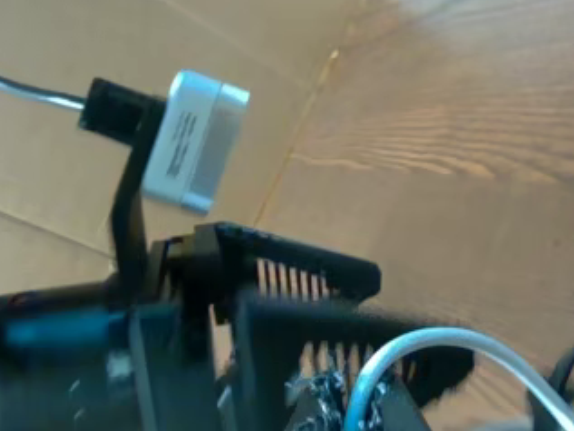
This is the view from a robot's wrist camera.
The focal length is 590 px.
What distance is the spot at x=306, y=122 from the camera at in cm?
I'd estimate 99.0 cm.
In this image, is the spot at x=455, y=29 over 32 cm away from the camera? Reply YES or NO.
YES
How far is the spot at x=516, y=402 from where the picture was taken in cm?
Somewhere near 40.0 cm.
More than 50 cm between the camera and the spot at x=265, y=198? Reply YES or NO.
YES
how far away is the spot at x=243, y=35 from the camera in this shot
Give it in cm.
It's 93.9 cm away.
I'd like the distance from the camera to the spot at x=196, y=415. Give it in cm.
The depth is 17.1 cm.
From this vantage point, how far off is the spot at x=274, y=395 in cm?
It's about 15.7 cm away.
